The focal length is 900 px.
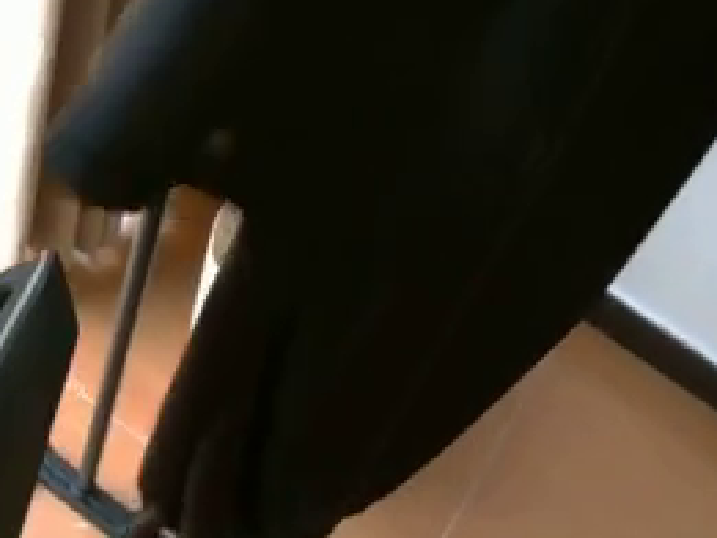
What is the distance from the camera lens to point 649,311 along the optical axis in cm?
181.1

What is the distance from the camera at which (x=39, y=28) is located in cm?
105.9

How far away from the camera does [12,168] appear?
4.027 ft

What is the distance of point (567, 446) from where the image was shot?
5.367 ft
